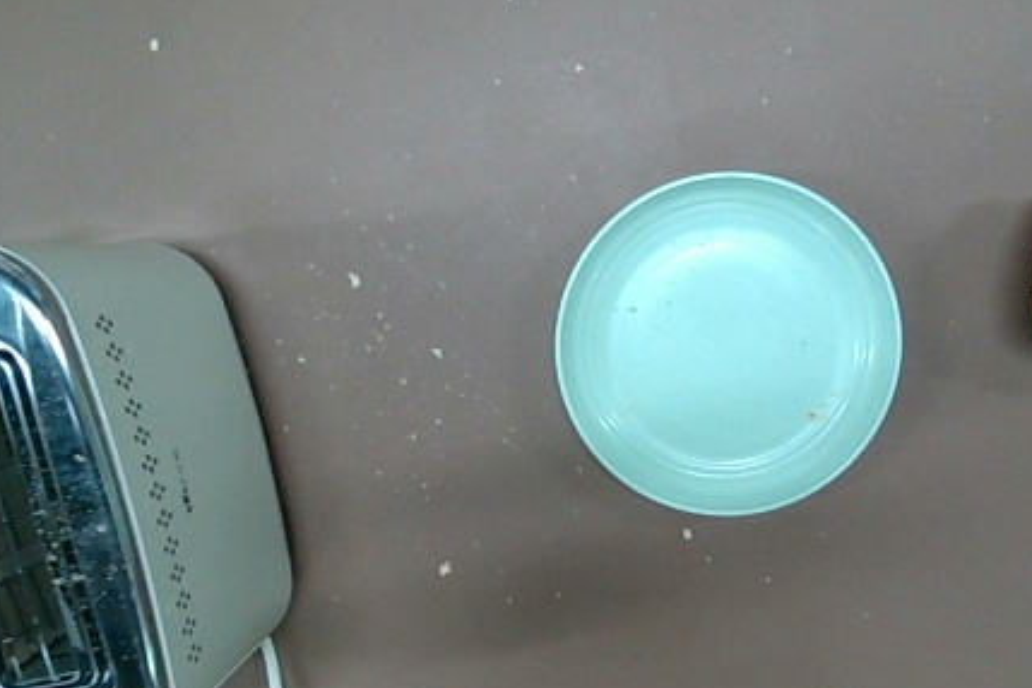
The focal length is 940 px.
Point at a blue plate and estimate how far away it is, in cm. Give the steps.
Location: (730, 335)
Edges: (556, 344), (900, 344)
Span in pixels = 900 - 556 = 344 px
Physical span ≈ 19.8 cm
Distance = focal length * physical span / span in pixels = 940 * 19.8 / 344 = 54.1 cm
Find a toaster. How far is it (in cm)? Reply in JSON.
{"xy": [66, 393], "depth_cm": 38.2}
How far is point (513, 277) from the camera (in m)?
0.55
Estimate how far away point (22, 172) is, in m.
0.55
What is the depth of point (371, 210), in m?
0.55
